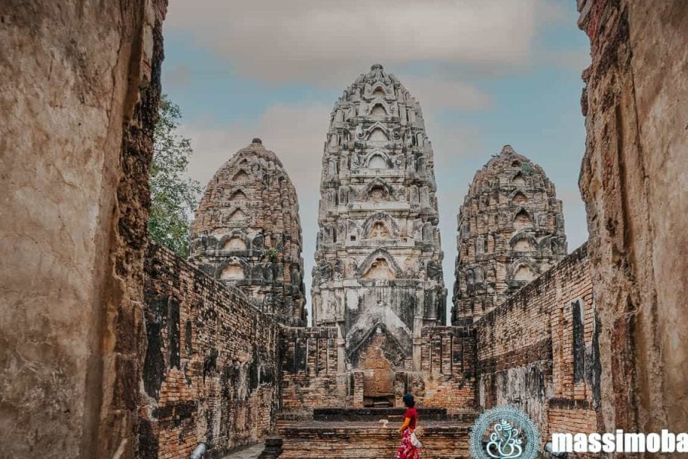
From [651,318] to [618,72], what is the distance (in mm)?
1386

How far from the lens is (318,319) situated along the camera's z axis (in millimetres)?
30919

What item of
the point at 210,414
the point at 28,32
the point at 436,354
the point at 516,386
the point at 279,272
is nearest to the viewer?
the point at 28,32

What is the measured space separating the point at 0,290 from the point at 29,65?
88cm

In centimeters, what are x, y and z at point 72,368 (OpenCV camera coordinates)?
(-120, 61, 332)

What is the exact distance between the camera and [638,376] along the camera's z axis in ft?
12.1

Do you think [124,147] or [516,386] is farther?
[516,386]

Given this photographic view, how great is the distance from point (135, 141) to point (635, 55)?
2.73 metres

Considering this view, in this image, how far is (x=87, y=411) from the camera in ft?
11.5

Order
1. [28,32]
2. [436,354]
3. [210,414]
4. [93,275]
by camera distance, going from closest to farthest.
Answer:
1. [28,32]
2. [93,275]
3. [210,414]
4. [436,354]

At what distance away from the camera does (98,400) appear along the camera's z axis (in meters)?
3.64

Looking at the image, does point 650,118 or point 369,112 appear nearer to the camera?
point 650,118

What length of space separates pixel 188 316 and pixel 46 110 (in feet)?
26.0

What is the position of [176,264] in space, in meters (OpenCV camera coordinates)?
(-2.26, 0.48, 10.09)

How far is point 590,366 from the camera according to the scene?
9.54 meters

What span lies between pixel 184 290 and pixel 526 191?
24.3 metres

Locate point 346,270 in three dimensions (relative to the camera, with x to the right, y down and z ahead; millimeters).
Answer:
(106, 1745, 31844)

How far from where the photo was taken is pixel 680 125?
321 centimetres

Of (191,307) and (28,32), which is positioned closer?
(28,32)

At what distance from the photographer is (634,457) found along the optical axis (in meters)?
3.67

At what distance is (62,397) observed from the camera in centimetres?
324

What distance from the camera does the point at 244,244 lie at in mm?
31894

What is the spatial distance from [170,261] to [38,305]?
686 cm
